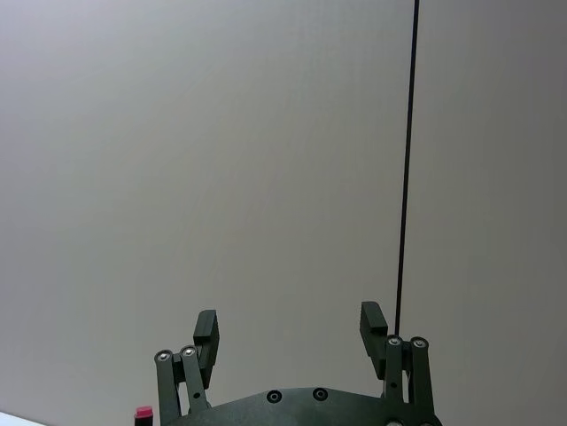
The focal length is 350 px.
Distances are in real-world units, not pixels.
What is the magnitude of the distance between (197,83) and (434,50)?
0.257 m

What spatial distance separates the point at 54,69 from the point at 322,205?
1.391 feet

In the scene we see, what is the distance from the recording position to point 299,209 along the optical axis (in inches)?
14.56

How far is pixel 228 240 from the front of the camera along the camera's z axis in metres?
0.397

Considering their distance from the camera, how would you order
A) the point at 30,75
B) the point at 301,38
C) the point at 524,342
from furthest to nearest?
the point at 30,75 > the point at 301,38 > the point at 524,342

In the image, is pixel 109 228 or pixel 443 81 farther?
pixel 109 228

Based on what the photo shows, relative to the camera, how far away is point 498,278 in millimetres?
312

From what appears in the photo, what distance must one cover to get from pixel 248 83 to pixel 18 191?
0.379m

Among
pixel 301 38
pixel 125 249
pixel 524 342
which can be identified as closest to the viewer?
pixel 524 342

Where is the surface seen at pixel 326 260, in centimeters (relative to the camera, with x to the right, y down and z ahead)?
(4.6, 4.9, 36.1)

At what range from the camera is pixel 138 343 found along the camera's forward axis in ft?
1.435

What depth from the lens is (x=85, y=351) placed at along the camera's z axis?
464mm

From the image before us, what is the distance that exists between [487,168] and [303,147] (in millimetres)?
175

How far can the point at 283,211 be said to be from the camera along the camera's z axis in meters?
0.376

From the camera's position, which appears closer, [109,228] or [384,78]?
[384,78]

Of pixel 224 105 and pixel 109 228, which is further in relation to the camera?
pixel 109 228

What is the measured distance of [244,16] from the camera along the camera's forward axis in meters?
0.388

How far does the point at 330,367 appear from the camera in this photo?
362 mm

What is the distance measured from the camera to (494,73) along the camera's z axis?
0.312 metres

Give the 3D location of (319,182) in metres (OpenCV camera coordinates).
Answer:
(0.039, -0.032, 0.363)

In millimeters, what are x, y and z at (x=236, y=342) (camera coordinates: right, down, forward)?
(-51, 146, 395)

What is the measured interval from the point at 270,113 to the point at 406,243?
196mm

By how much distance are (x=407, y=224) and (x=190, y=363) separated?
0.263 meters
